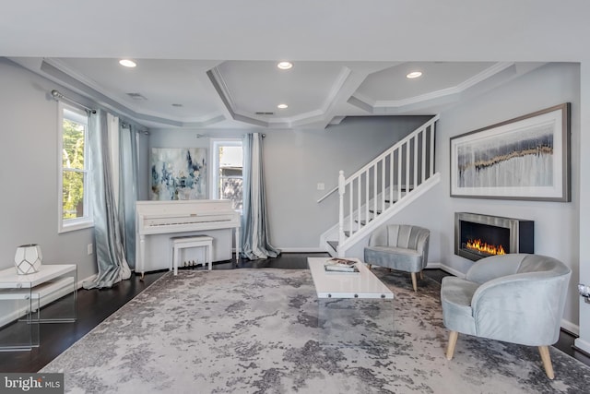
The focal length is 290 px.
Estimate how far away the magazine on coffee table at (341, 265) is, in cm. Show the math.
Edge pixels: (324, 267), (358, 268)
True size ≈ 32.9 cm
Size in pixels = sqrt((358 - 324)^2 + (268 - 267)^2) = 34 px
Depth = focal length * true size / size in pixels = 290 * 32.9 / 34 = 280.6 cm
